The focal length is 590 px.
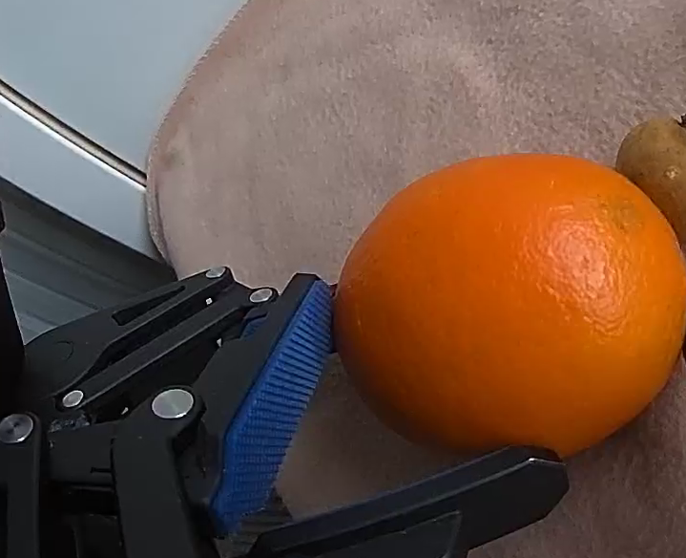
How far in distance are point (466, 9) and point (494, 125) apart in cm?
5.8

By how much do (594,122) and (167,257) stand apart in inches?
8.75

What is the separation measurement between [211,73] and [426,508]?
25.8cm

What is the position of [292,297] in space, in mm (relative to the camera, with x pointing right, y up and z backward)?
(-10, -4, -113)

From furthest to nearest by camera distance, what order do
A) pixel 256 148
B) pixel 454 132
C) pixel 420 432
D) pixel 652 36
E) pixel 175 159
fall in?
1. pixel 175 159
2. pixel 256 148
3. pixel 454 132
4. pixel 652 36
5. pixel 420 432

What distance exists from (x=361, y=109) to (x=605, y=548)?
16.4cm

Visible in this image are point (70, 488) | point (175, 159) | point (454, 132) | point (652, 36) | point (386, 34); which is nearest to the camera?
point (70, 488)

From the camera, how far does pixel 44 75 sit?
0.262 meters

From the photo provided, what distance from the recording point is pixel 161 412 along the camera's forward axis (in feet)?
0.279

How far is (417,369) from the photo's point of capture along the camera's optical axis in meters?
0.097

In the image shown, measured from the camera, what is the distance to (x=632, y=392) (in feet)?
0.296

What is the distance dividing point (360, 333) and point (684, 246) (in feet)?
0.262

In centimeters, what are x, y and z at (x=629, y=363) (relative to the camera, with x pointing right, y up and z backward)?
(4.5, -1.5, -8.7)

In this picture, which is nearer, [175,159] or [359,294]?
[359,294]

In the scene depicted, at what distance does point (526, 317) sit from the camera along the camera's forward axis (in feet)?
0.286

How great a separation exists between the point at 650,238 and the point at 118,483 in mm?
91

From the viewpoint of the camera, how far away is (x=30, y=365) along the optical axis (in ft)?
0.484

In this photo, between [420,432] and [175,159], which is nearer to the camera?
[420,432]

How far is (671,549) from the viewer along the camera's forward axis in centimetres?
10.5

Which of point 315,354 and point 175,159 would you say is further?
point 175,159

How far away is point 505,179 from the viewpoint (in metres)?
0.098

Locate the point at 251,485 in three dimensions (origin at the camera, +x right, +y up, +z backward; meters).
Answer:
(-0.015, -0.031, -0.085)

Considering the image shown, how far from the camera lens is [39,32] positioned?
246 mm
